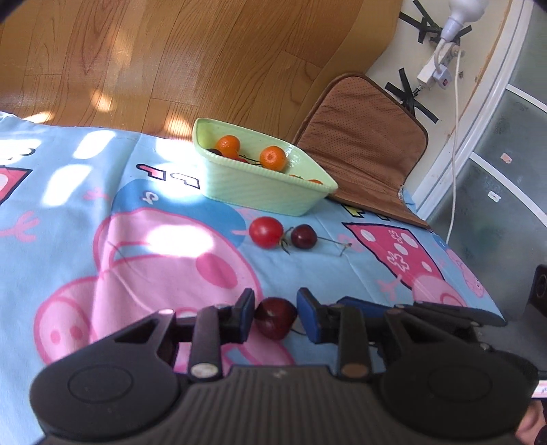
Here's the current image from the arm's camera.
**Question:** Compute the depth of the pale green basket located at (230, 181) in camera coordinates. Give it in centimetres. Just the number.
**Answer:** 24.6

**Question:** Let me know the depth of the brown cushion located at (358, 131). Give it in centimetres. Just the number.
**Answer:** 49.1

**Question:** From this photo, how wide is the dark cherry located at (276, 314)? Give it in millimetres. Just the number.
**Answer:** 23

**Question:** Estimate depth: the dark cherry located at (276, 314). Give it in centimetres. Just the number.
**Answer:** 14.1

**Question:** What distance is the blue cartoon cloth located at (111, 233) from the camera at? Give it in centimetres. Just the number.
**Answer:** 16.3

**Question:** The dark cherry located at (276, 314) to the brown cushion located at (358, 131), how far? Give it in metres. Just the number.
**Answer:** 0.469

